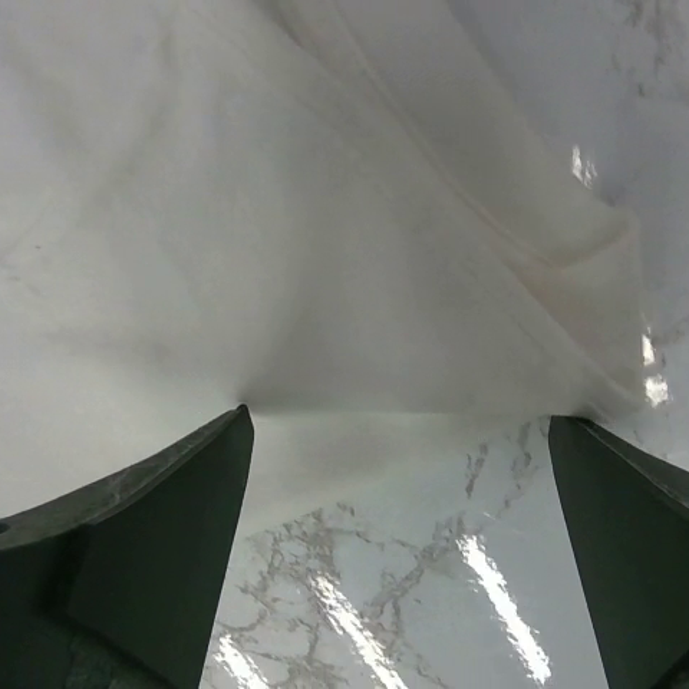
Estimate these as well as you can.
In the frame, the white cloth at column 218, row 207 relative to the marble at column 435, row 580 is on the left.
In image terms, the vertical direction the marble at column 435, row 580 must move to reach the white cloth at column 218, row 207 is up.
